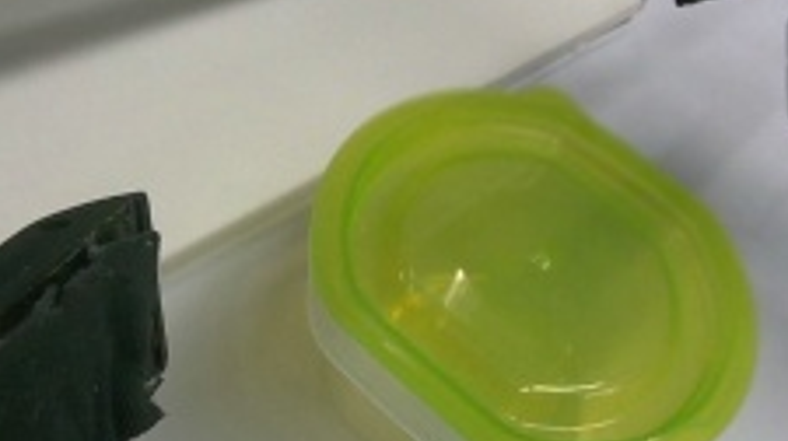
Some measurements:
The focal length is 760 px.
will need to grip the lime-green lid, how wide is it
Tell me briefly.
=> Measured across, the lime-green lid comes to 10 cm.
